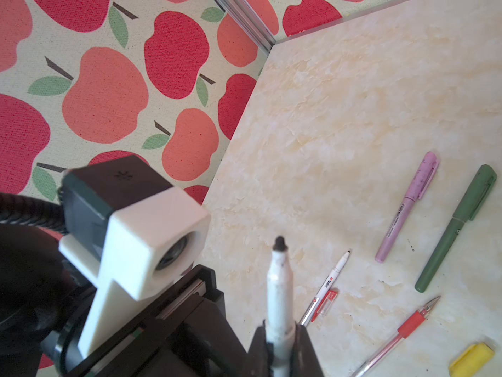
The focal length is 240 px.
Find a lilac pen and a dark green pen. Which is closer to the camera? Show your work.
Lilac pen: at (423, 178), depth ≈ 28.0 cm
Dark green pen: at (479, 188), depth ≈ 24.0 cm
Comparison: 24.0 < 28.0
Closer to the camera: dark green pen
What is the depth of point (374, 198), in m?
0.32
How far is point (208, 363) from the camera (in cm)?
13.4
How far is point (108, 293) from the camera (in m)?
0.09
